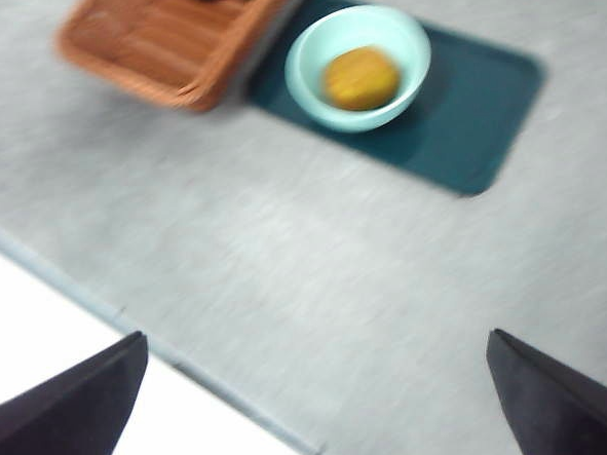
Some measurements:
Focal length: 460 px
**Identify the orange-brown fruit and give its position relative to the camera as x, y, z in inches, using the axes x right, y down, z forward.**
[1.5, -5.5, 16.4]

